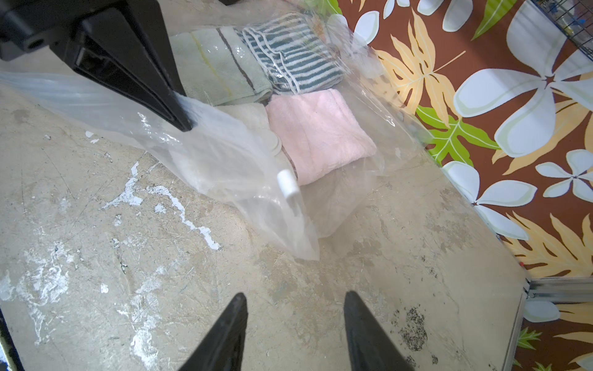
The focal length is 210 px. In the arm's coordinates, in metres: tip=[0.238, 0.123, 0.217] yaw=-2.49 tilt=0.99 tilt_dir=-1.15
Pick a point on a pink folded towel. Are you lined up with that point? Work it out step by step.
Pink folded towel: at (317, 135)
Spot straight below the gripper: (242, 303)
Offset right in the picture ~ 0.096 m
Offset up in the picture ~ 0.253 m
Picture right, in the arm's axes = (cos(yaw), sin(yaw)) = (cos(-2.49), sin(-2.49)) = (-0.795, -0.606)
Picture up, in the arm's axes = (-sin(yaw), cos(yaw)) = (0.606, -0.795)
Move = offset right * picture right + offset up * picture up = 0.096 * (-0.795, -0.606) + 0.253 * (0.606, -0.795) = (0.077, -0.259) m
New position = tip + move = (0.238, 0.123) + (0.077, -0.259) = (0.315, -0.136) m
Distance to move = sqrt(0.077**2 + (-0.259)**2) = 0.270 m
Lined up (within 0.02 m)? 0.270 >= 0.02, so no
